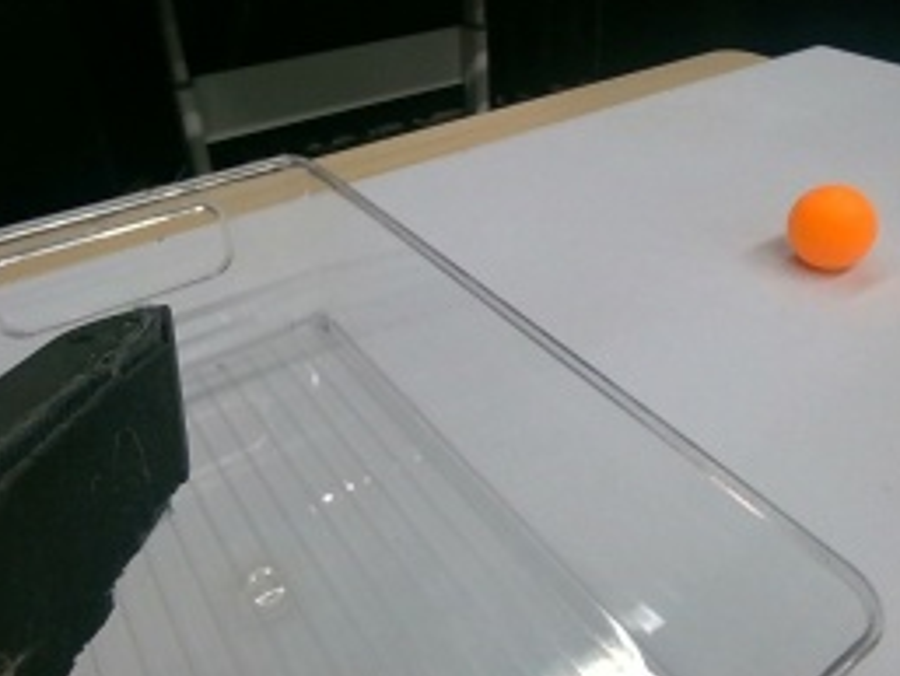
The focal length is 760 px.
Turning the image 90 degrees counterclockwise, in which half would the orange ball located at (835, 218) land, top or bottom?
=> top
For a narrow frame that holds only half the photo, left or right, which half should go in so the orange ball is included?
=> right
